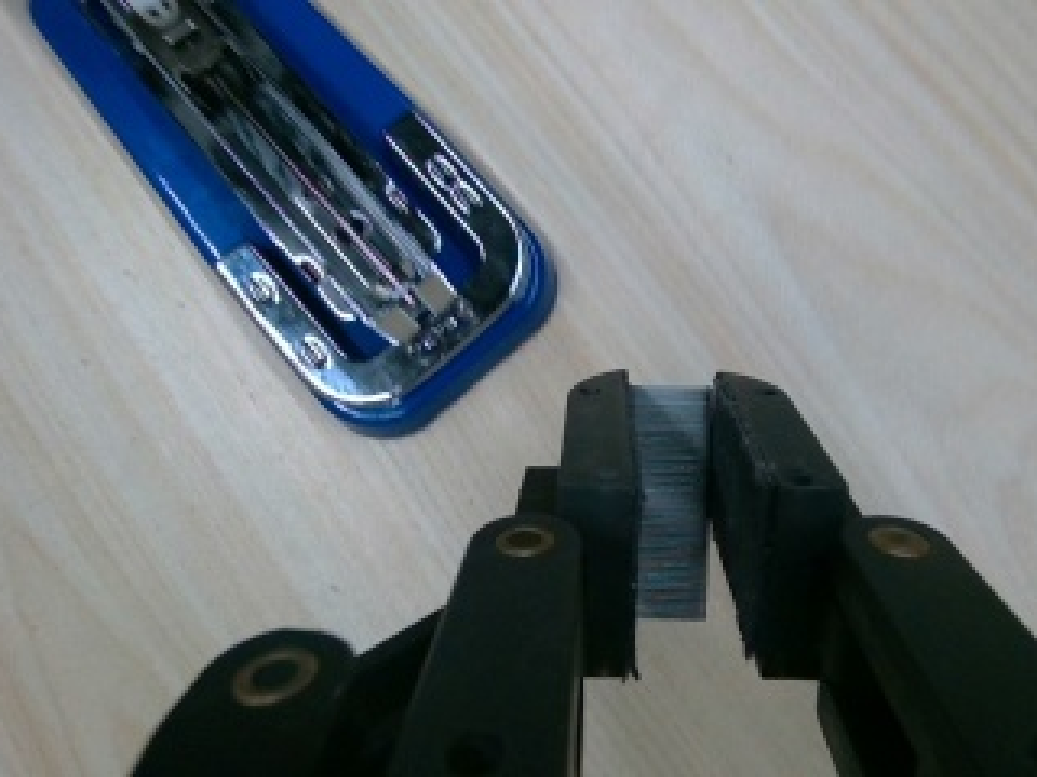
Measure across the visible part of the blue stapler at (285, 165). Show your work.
Actual span: about 5.3 cm
Opposite edges: (195, 239), (388, 81)
Span in the image = sqrt((388 - 195)^2 + (239 - 81)^2) = 249 px
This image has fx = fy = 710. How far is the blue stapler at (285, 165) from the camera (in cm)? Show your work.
Distance = focal length * actual span / span in the image = 710 * 5.3 / 249 = 15.1 cm
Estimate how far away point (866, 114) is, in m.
0.166
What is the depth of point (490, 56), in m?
0.167
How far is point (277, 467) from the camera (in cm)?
15.2
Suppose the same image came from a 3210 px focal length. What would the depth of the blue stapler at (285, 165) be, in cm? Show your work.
Distance = focal length * actual span / span in the image = 3210 * 5.3 / 249 = 68.3 cm
